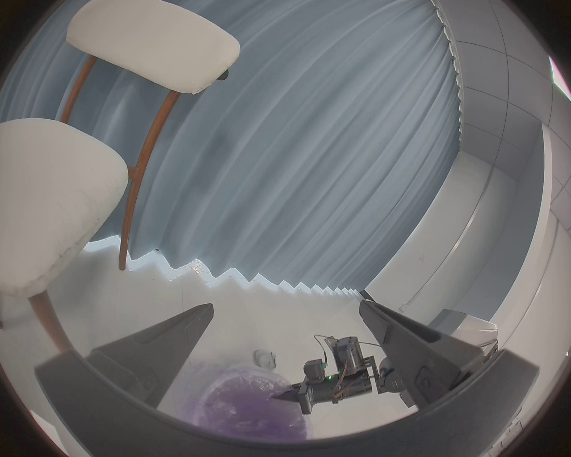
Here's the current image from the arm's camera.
Determine whether the surface at <372, 288> is positioned farther from the camera than the surface at <252, 303>. -> yes
For my depth test, please say which of the surface at <257, 175> and the surface at <387, 285> is the farther object. -> surface at <387, 285>
What's the range from the camera to the surface at <256, 295> in metres? Digits only. -> 0.859
